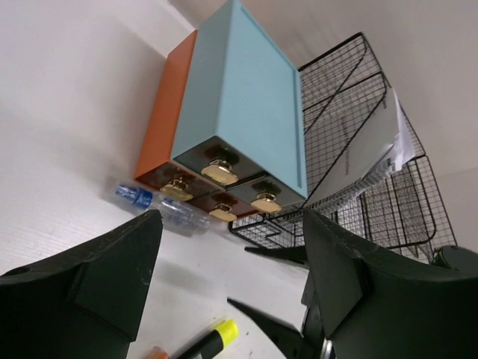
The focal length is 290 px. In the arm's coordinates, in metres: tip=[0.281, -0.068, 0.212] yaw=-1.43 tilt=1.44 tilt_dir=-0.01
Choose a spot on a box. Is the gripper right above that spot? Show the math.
Box: pixel (239, 105)
Spot straight below the gripper: (68, 270)
Error right in the picture ≈ 0.074 m
Error up in the picture ≈ 0.162 m
Picture right, in the arm's axes = (cos(yaw), sin(yaw)) = (cos(-1.43), sin(-1.43)) = (0.140, -0.990)
Picture up, in the arm's axes = (-sin(yaw), cos(yaw)) = (0.990, 0.140)
Move = error right × picture right + error up × picture up = 0.074 × (0.140, -0.990) + 0.162 × (0.990, 0.140) = (0.171, -0.051) m
Goal = tip + move = (0.281, -0.068) + (0.171, -0.051) = (0.452, -0.119) m
Length of the move = √(0.171² + (-0.051)²) = 0.178 m
Lined up (within 0.02 m)? 0.178 ≥ 0.02, so no
